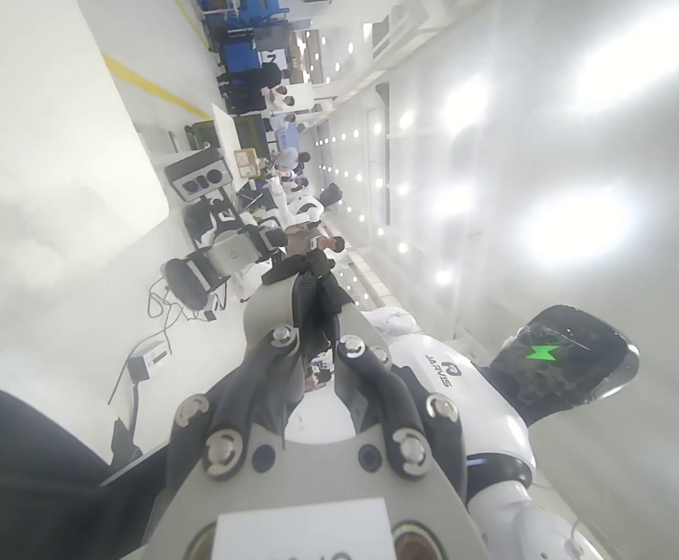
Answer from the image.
is the point at (62,77) closer than 0.19 m to the camera

nope

What depth does the camera see the white paper label at (310,537) at in metres?

The estimated depth of the white paper label at (310,537) from the camera is 0.05 m.

Say whether the point at (375,170) sits closer to the lens than the point at (398,494) does.

nope

